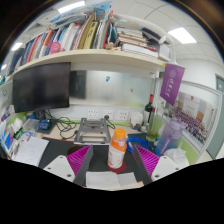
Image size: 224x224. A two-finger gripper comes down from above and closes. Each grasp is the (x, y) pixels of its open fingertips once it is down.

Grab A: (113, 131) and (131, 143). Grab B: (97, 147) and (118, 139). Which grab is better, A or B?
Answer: A

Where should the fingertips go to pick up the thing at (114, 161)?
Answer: [[108, 135], [129, 143]]

